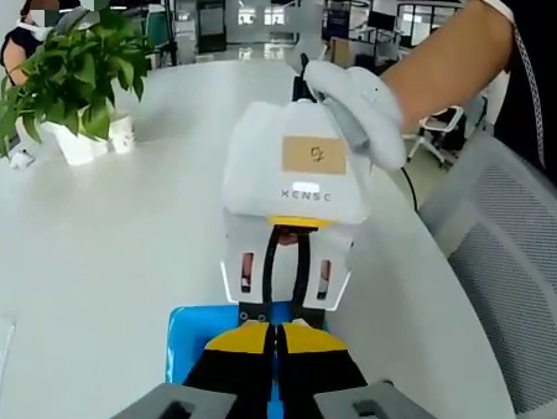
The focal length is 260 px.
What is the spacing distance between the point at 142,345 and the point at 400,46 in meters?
5.876

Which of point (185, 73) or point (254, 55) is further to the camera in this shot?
point (254, 55)

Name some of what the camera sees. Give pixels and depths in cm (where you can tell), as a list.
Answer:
- container [188,339]: 18.0 cm
- mesh chair [547,280]

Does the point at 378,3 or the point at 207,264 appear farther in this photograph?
the point at 378,3

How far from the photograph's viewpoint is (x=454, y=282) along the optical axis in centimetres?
26.3

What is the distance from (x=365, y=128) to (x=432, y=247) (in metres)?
0.283

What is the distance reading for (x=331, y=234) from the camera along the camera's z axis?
0.159 m

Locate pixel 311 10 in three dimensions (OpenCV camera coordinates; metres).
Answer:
(0.727, -4.220, 4.344)

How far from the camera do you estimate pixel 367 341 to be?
217mm

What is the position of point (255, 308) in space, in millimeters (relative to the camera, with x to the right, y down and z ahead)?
(-15, 65, 164)

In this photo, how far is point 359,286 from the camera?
265 mm

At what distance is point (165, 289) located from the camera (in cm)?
25.2

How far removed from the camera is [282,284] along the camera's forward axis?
0.267 meters

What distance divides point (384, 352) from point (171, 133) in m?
0.576

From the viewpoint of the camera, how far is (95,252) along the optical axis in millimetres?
280

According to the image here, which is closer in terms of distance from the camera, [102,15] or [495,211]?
[495,211]

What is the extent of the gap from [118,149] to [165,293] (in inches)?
15.29

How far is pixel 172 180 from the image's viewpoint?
1.328ft
